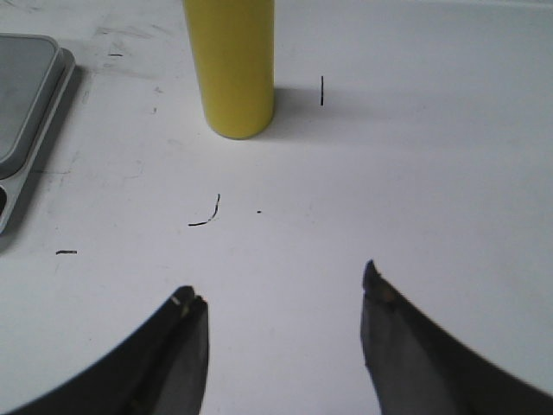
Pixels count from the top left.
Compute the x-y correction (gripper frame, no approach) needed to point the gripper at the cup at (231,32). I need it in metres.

left 0.032 metres, then up 0.074 metres

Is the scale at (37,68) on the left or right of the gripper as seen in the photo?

left

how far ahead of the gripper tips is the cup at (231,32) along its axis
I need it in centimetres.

20.0 centimetres

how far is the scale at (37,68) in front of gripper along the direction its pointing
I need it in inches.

11.2 inches

